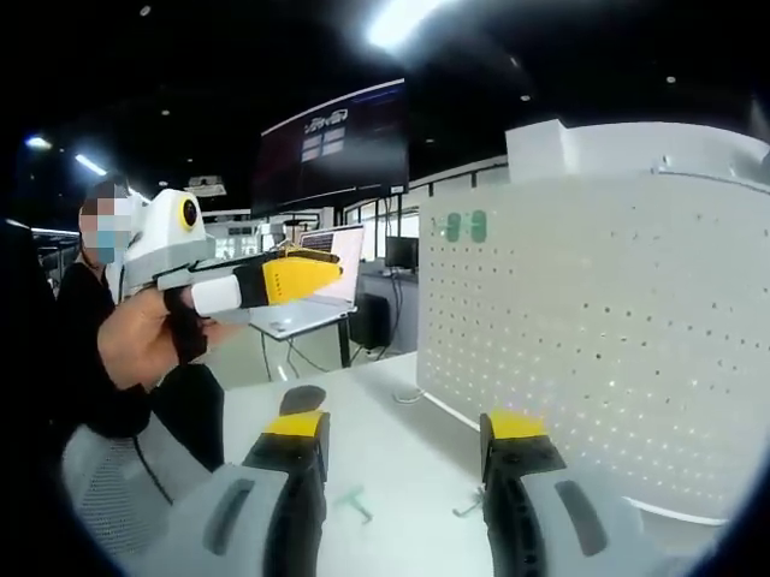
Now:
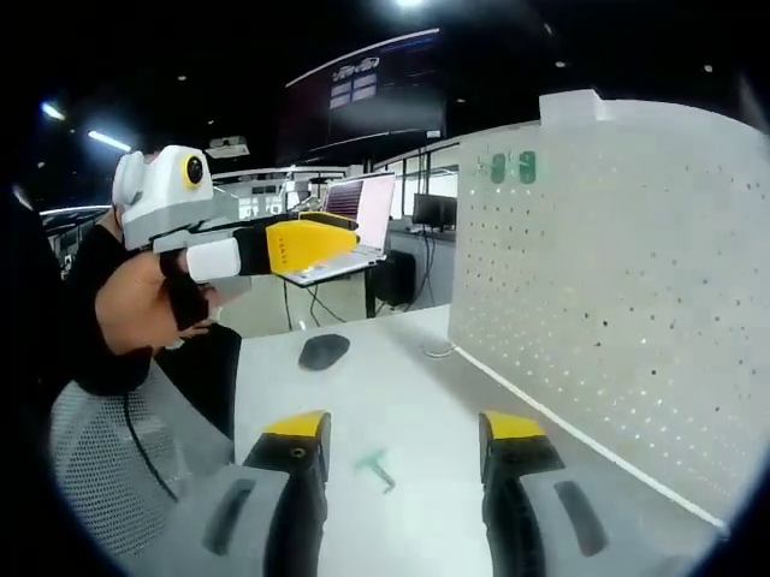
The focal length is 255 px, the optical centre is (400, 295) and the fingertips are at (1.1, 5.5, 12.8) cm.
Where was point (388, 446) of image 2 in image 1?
[366, 484]
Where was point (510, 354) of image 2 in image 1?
[473, 397]
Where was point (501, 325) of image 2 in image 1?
[464, 370]
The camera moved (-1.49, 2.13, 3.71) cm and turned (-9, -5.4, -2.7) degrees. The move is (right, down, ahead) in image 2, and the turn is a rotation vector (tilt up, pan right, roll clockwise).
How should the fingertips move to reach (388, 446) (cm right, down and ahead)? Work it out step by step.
Match in image 1: (366, 484)
Lens distortion: too large to triangulate
Estimated depth ≈ 25.1 cm
Right of the camera ≈ -1.3 cm
Down from the camera ≈ 17.1 cm
From the fingertips = (right, down, depth) − fingertips = (-1.3, 17.1, 25.1) − (1.1, 5.5, 12.8) = (-2.4, 11.6, 12.3) cm
Would closing now pinch that exact spot? no
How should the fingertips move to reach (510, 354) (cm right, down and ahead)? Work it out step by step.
Match in image 1: (473, 397)
Lens distortion: too large to triangulate
Estimated depth ≈ 34.0 cm
Right of the camera ≈ 16.0 cm
Down from the camera ≈ 8.5 cm
From the fingertips = (right, down, depth) − fingertips = (16.0, 8.5, 34.0) − (1.1, 5.5, 12.8) = (14.9, 3.0, 21.2) cm
Would closing now pinch that exact spot? no
